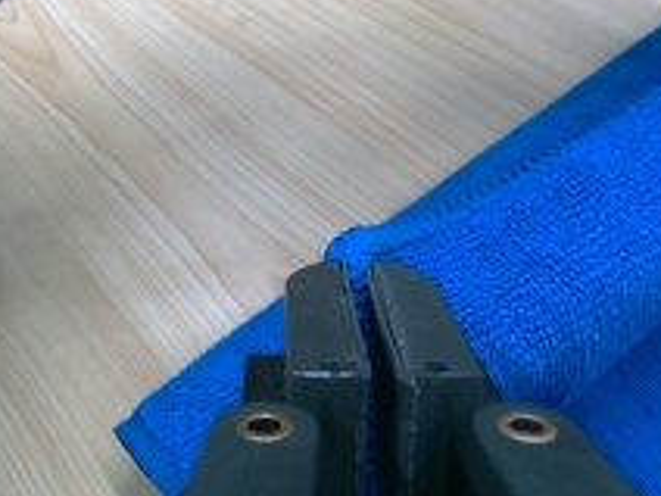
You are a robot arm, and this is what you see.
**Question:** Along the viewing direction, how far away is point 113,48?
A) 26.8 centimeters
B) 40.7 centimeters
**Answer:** A

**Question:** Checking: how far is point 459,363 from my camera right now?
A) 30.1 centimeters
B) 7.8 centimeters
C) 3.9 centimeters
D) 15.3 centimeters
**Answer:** B

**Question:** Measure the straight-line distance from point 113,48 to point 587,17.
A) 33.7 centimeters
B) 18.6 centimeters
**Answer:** B

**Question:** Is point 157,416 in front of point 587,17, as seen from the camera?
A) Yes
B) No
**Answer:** A

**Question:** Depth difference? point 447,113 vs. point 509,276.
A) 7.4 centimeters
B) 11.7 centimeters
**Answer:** B

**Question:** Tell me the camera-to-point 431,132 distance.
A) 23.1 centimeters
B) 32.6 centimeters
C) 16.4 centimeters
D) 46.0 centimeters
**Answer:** A

